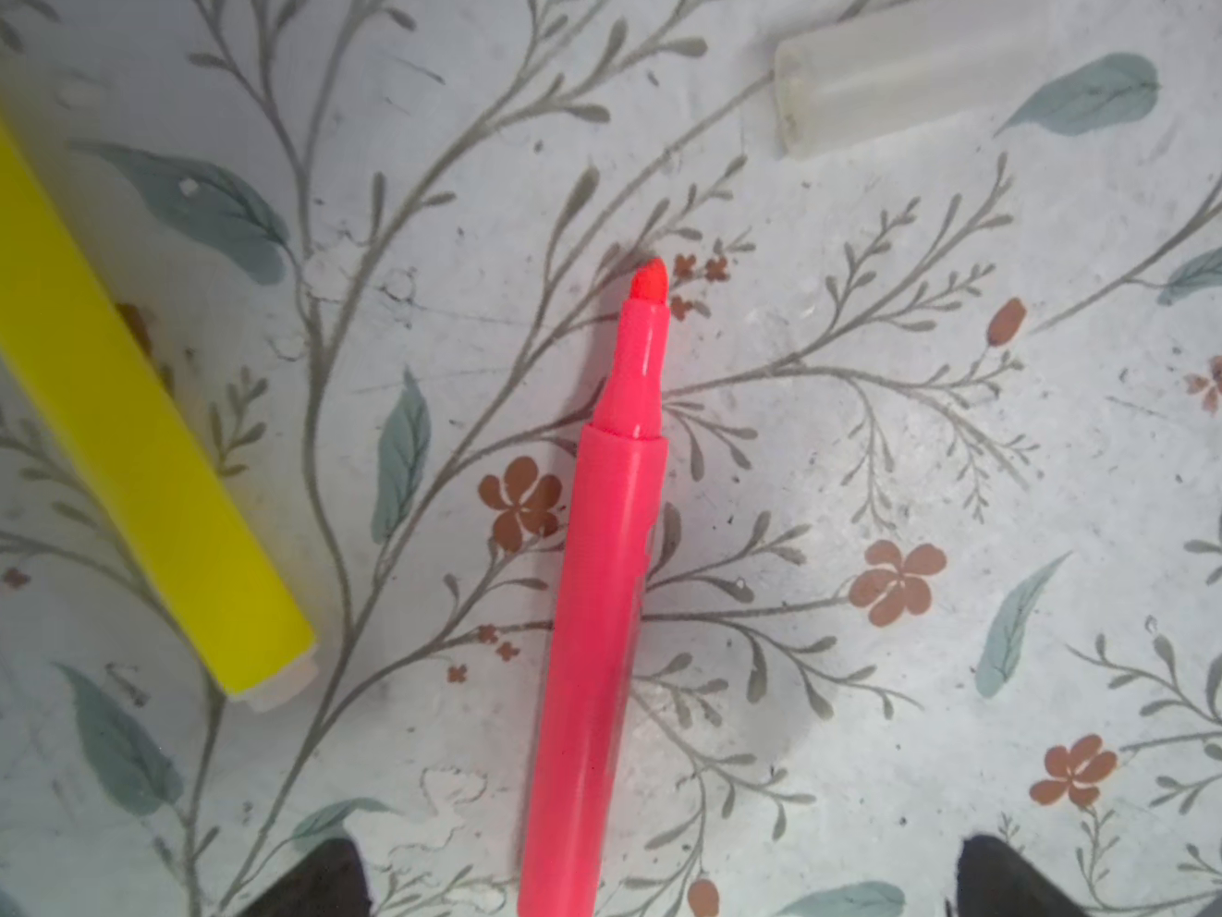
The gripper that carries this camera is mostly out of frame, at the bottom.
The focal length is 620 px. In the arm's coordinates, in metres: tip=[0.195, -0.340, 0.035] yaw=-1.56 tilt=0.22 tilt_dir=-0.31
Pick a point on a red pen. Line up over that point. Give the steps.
Red pen: pixel (619, 476)
Going straight down, the gripper lands at: (651, 741)
Offset right in the picture: about -0.005 m
Offset up in the picture: about 0.054 m
Picture right, in the arm's axes = (cos(yaw), sin(yaw)) = (cos(-1.56), sin(-1.56)) = (0.011, -1.000)
Picture up, in the arm's axes = (-sin(yaw), cos(yaw)) = (1.000, 0.011)
Move = offset right * picture right + offset up * picture up = -0.005 * (0.011, -1.000) + 0.054 * (1.000, 0.011) = (0.054, 0.006) m
Goal = tip + move = (0.195, -0.340) + (0.054, 0.006) = (0.249, -0.334) m
Distance to move = sqrt(0.054^2 + 0.006^2) = 0.054 m
Lined up to begin with (within 0.02 m)? 0.054 >= 0.02, so no
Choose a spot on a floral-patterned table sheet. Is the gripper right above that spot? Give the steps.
Floral-patterned table sheet: pixel (1137, 426)
Going straight down, the gripper lands at: (651, 741)
Offset right in the picture: about 0.094 m
Offset up in the picture: about 0.060 m
Picture right, in the arm's axes = (cos(yaw), sin(yaw)) = (cos(-1.56), sin(-1.56)) = (0.011, -1.000)
Picture up, in the arm's axes = (-sin(yaw), cos(yaw)) = (1.000, 0.011)
Move = offset right * picture right + offset up * picture up = 0.094 * (0.011, -1.000) + 0.060 * (1.000, 0.011) = (0.061, -0.093) m
Goal = tip + move = (0.195, -0.340) + (0.061, -0.093) = (0.256, -0.433) m
Distance to move = sqrt(0.061^2 + (-0.093)^2) = 0.111 m
Lined up (within 0.02 m)? 0.111 >= 0.02, so no
